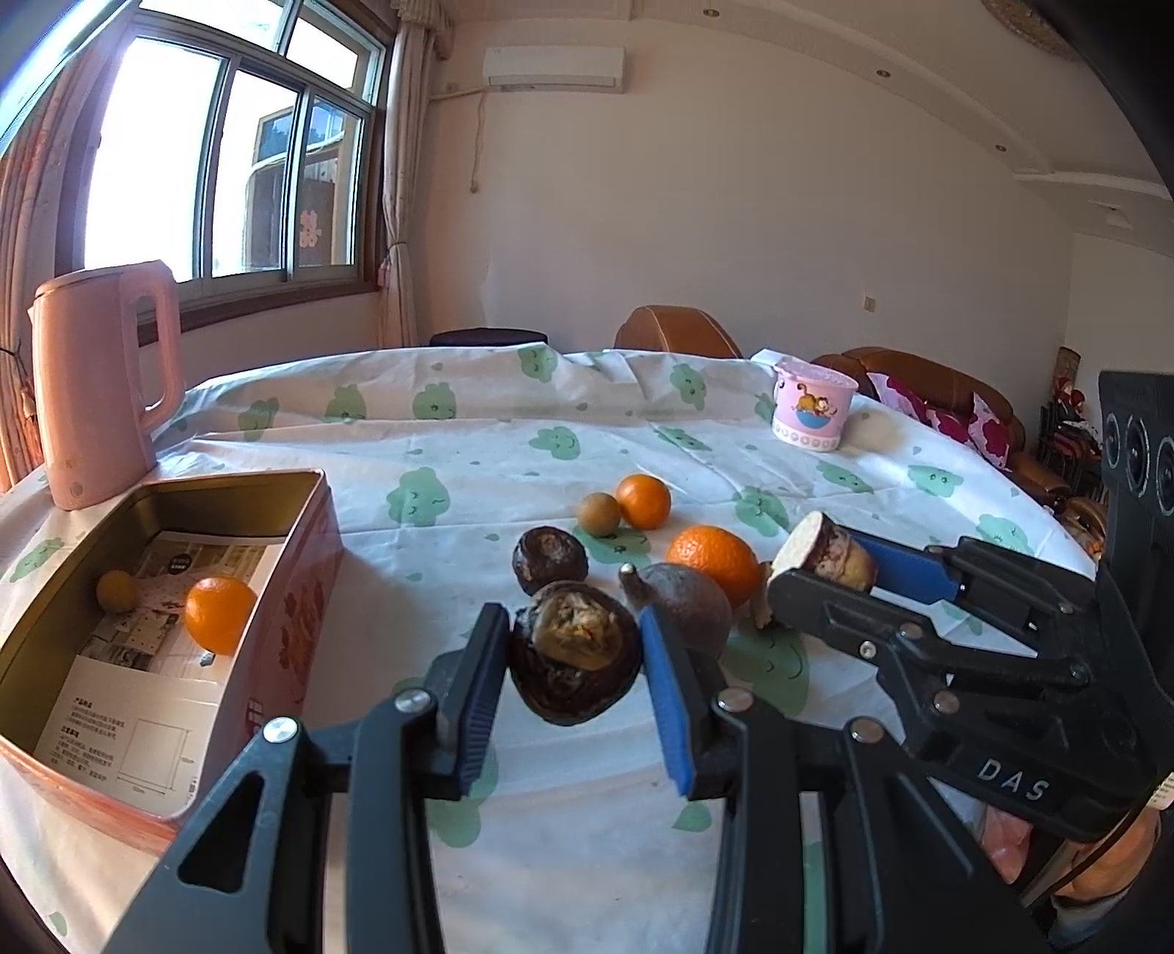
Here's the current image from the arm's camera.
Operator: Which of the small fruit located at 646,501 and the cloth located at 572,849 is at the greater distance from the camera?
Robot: the small fruit
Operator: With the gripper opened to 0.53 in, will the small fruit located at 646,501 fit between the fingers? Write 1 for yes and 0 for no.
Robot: 0
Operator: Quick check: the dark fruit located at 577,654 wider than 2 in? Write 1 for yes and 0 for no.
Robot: 0
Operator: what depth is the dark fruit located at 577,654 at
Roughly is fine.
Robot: 4 in
